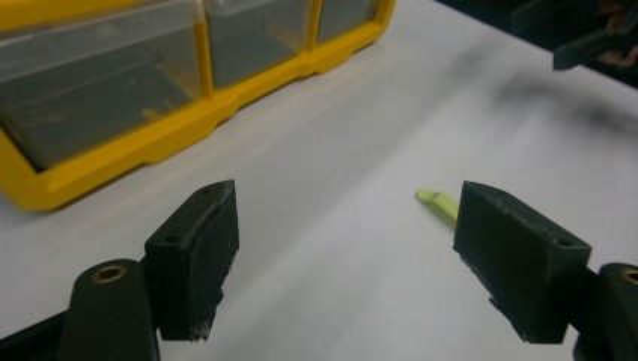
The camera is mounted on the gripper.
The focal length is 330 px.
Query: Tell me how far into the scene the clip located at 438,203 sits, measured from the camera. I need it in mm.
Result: 247
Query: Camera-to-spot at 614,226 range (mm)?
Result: 281
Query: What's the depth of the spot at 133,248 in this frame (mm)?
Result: 201
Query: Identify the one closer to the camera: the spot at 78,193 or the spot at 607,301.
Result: spot at 607,301
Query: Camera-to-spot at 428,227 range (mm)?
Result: 247
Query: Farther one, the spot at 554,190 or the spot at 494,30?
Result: spot at 494,30
